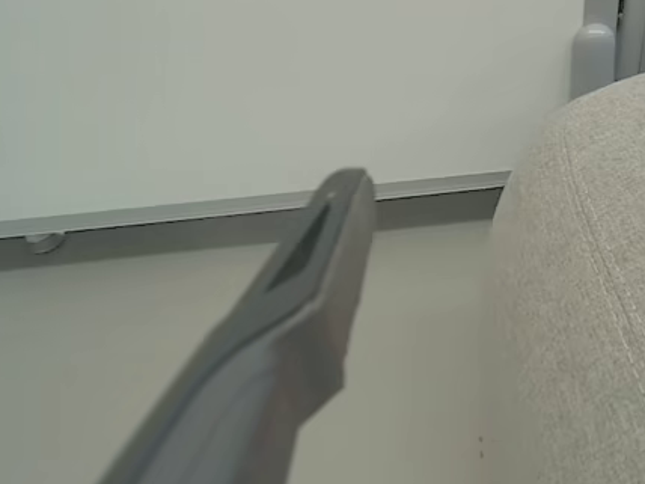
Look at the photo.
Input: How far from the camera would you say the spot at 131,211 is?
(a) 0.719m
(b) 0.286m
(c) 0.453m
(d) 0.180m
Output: a
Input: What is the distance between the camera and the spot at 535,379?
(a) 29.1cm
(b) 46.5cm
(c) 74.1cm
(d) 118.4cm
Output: a
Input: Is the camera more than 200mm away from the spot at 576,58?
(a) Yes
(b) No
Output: a
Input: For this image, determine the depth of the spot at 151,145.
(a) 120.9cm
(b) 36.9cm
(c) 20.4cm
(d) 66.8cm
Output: d
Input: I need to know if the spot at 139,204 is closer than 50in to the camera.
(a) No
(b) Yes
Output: b
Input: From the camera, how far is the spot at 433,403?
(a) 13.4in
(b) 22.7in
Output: b
